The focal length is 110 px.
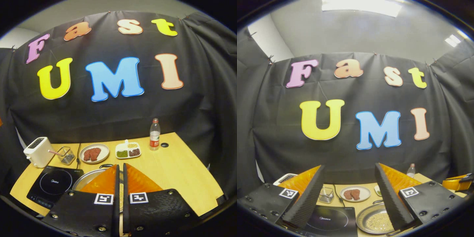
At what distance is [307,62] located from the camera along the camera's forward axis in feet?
2.848

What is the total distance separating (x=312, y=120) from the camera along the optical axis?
2.566 ft

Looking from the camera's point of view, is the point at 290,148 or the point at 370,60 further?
the point at 370,60

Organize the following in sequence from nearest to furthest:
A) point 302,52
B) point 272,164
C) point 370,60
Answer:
1. point 272,164
2. point 370,60
3. point 302,52

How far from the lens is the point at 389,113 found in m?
0.871

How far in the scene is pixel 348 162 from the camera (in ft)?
2.583

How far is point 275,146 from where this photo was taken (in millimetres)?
691

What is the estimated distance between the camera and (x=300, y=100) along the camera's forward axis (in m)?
0.805

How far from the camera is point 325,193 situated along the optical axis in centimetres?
53.5

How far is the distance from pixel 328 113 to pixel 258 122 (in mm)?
707

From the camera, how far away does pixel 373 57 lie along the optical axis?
37.62 inches

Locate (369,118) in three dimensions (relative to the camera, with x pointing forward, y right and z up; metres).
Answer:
(0.847, 0.111, 0.002)

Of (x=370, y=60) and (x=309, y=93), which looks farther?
(x=370, y=60)

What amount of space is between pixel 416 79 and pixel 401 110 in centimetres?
50.5

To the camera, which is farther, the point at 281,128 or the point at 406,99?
the point at 406,99

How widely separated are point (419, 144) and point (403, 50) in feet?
7.885

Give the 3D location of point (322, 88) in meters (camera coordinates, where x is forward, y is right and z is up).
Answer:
(0.853, -0.285, 0.298)

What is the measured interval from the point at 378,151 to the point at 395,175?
2.523 feet

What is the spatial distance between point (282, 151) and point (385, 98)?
1.053 metres

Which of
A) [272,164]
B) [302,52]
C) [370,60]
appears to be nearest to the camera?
[272,164]

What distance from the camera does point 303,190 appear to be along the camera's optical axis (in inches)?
2.75

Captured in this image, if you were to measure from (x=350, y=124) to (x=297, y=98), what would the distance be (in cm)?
52.9

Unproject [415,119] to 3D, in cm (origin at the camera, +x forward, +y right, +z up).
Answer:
(88.7, 57.4, -0.3)
